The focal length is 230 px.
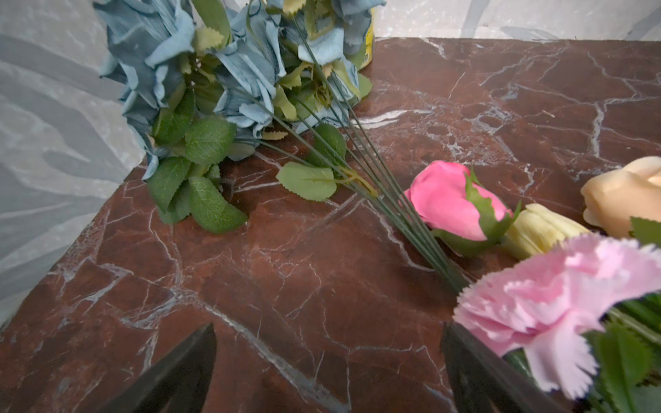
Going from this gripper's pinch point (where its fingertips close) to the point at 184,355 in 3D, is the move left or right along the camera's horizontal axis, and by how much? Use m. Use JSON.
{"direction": "left", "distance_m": 0.047}

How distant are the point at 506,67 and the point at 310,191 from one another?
11.55 inches

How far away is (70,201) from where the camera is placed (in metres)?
0.235

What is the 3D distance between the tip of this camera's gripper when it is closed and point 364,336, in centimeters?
5.0

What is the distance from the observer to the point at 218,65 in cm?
16.5

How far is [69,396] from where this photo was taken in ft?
0.424

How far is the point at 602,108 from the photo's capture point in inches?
9.06

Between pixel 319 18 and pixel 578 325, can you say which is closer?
pixel 578 325

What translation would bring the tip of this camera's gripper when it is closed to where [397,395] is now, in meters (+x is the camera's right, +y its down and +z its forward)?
(0.035, 0.042, 0.025)

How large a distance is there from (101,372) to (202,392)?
0.337 ft

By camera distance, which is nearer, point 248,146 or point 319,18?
point 319,18

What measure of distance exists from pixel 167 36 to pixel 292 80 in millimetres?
81

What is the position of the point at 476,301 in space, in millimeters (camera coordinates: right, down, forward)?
(59, 36, 92)

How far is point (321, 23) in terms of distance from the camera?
0.163m

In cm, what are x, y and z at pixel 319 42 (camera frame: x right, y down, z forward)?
(-0.7, -11.0, 16.7)

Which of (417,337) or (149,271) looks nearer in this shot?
(417,337)

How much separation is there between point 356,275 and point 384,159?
106mm

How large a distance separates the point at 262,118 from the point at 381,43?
26.7cm

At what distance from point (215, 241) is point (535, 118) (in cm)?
31.5

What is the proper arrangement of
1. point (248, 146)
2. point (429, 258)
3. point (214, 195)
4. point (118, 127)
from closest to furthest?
point (429, 258)
point (214, 195)
point (248, 146)
point (118, 127)

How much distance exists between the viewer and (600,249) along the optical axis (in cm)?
7.4

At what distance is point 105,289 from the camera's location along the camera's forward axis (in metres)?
0.162

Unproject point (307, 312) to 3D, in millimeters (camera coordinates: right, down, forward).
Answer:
(-14, 63, 145)

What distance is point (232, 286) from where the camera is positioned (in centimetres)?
15.7

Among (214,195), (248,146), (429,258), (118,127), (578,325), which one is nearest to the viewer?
(578,325)

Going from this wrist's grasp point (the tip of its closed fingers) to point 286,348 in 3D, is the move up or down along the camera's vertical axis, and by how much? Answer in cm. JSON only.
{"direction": "down", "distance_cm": 2.8}

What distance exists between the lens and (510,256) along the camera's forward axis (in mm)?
156
